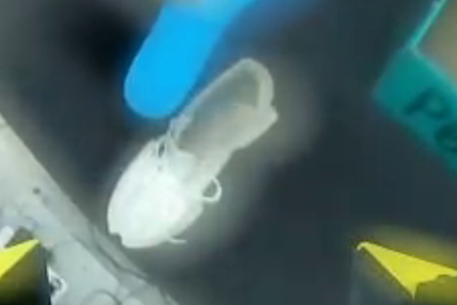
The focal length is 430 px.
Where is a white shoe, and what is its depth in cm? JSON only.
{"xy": [167, 186], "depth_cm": 49.1}
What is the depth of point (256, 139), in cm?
59.5
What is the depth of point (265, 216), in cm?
56.0
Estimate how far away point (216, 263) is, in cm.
54.4
